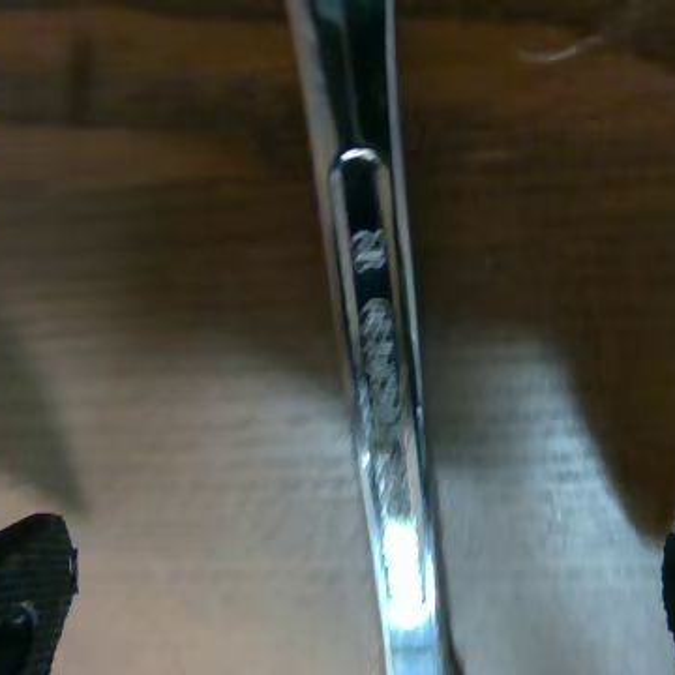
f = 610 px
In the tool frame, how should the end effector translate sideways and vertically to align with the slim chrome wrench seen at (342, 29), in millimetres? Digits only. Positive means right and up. (-2, 73)
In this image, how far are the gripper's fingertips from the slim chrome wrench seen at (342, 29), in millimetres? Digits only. 74
